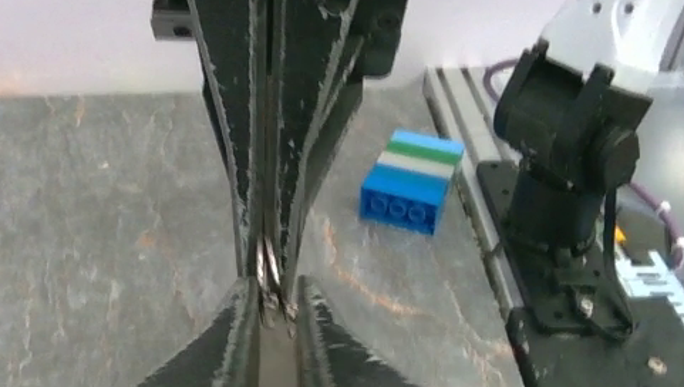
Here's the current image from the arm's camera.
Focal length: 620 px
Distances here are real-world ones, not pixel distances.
Measured point to point, the point at [336, 249] and the point at [148, 160] are 0.219 metres apart.
From where the picture was taken, the point at [549, 138] is about 0.410 metres away.
In this photo, of the point at [336, 249] and the point at [391, 14], the one closer to the camera is the point at [391, 14].
The real-world distance between the point at [229, 83] and the point at [391, 14] is approximately 0.060 metres.
As far as I can tell, the point at [445, 199] is 0.523 metres from the camera.
The estimated depth of the point at [229, 83] from the camera is 0.142 metres.
As for the point at [100, 337] and the point at [148, 160], the farther away is the point at [148, 160].
